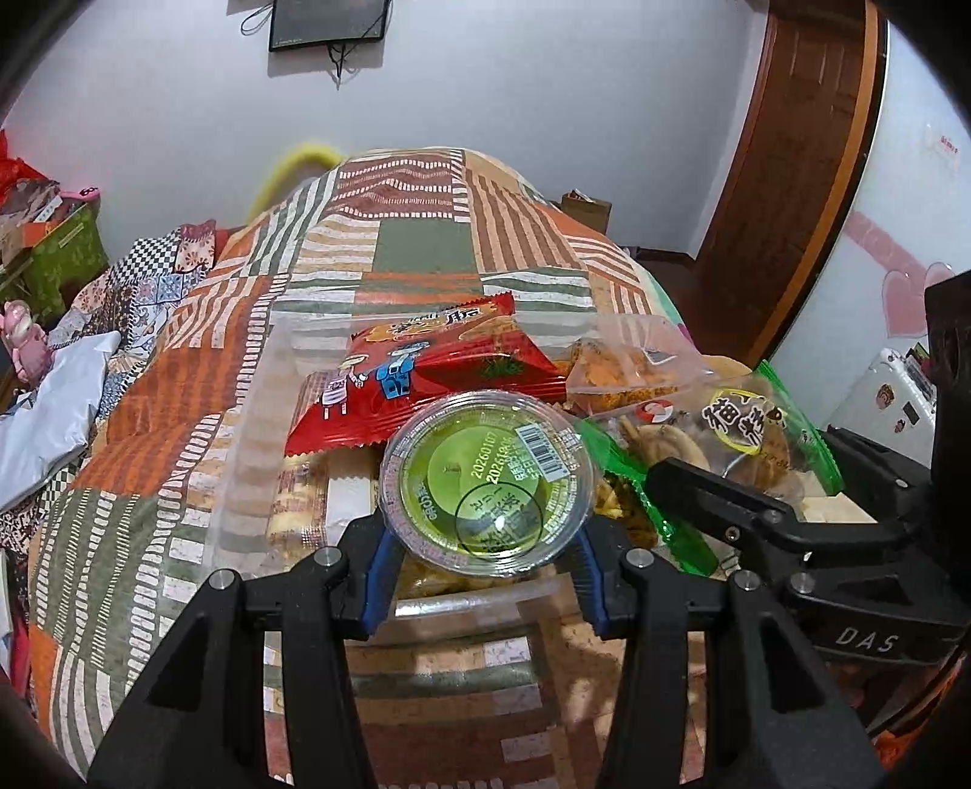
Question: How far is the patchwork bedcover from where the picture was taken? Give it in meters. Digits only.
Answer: 0.397

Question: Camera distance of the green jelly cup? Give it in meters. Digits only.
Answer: 0.097

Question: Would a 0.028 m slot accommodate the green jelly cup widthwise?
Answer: No.

